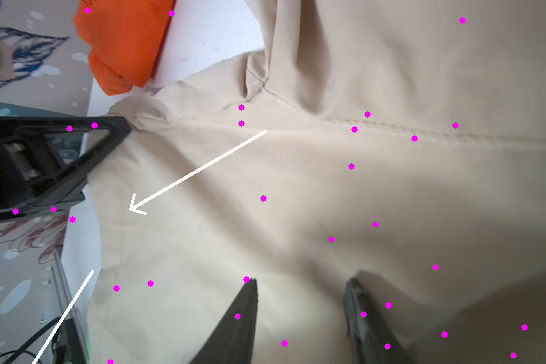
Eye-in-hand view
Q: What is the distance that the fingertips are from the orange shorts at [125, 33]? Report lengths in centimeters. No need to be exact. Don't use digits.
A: twenty-eight centimetres
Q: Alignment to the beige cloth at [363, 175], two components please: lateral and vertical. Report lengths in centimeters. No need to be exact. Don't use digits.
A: three centimetres to the right, then four centimetres up
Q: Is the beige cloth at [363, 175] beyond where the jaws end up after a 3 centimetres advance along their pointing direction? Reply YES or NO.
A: NO
